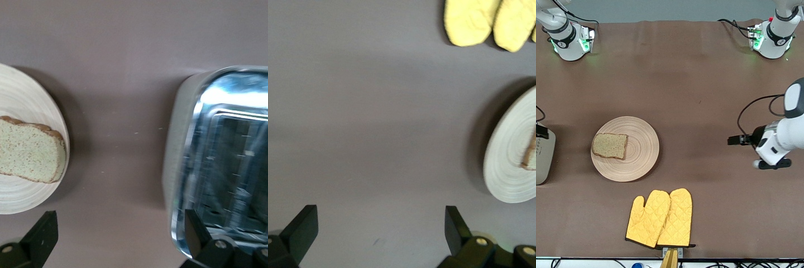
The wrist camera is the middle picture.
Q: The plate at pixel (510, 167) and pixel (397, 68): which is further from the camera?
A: The plate at pixel (510, 167).
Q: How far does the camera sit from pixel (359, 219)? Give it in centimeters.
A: Around 42.5 cm.
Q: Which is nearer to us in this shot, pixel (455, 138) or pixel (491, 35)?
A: Pixel (491, 35).
